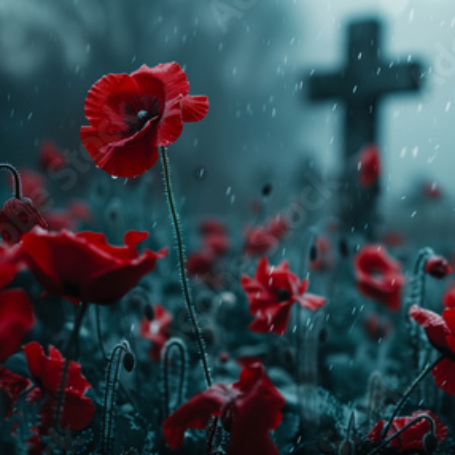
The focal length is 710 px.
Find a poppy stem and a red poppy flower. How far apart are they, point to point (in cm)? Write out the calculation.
Poppy stem: at (182, 268), depth: about 46.6 cm
Red poppy flower: at (86, 264), depth: about 37.1 cm
Gap across the image: about 3.9 cm
Depth gap = 46.6 - 37.1 = 9.5 cm
Distance = sqrt(gap across the image^2 + depth gap^2) = sqrt(3.9^2 + 9.5^2) = 10.3 cm
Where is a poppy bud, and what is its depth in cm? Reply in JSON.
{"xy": [18, 220], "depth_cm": 45.4}
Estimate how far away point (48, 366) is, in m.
0.48
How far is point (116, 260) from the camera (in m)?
0.37
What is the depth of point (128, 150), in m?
0.48
